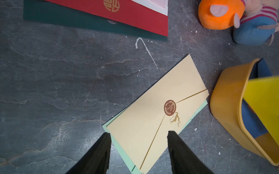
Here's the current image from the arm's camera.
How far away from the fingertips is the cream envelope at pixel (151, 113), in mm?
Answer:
93
